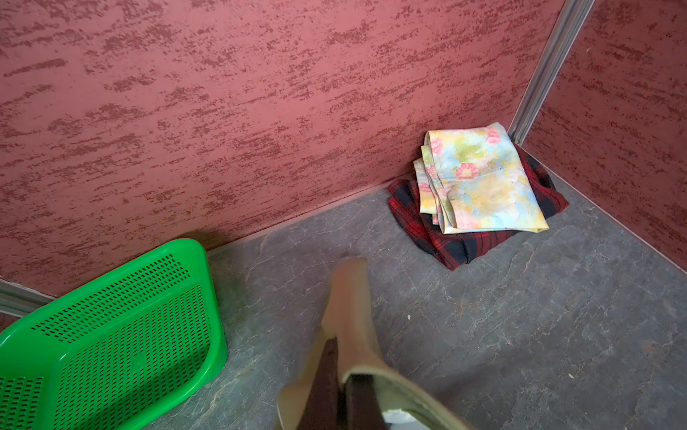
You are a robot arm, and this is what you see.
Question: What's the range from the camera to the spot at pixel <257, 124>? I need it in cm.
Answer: ~41.4 cm

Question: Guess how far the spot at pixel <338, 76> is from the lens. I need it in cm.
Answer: ~40.5 cm

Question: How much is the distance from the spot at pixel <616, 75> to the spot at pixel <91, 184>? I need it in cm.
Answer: ~94.2 cm

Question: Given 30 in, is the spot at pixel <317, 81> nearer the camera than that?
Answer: yes

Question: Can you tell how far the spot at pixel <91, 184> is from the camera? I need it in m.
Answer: ~0.391 m

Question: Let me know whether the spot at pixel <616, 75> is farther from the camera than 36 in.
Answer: no

